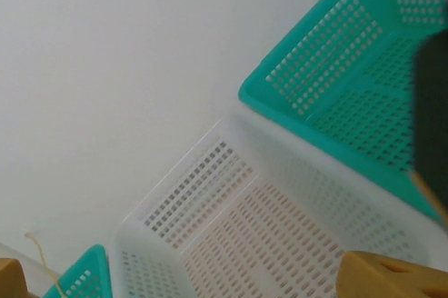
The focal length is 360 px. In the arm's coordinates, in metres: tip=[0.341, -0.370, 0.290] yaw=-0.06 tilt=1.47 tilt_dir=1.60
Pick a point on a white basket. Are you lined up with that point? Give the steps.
White basket: pixel (161, 215)
Spot straight below the gripper: below the picture
Error right in the picture ≈ -0.211 m
Error up in the picture ≈ 0.306 m
Picture right, in the arm's axes = (cos(yaw), sin(yaw)) = (cos(-0.06), sin(-0.06)) = (0.998, -0.060)
Picture up, in the arm's axes = (-sin(yaw), cos(yaw)) = (0.060, 0.998)
Move = error right * picture right + error up * picture up = -0.211 * (0.998, -0.060) + 0.306 * (0.060, 0.998) = (-0.192, 0.318) m
Goal = tip + move = (0.341, -0.370) + (-0.192, 0.318) = (0.149, -0.052) m
Distance to move = sqrt((-0.192)^2 + 0.318^2) = 0.371 m
Lined up (within 0.02 m)? 0.371 >= 0.02, so no
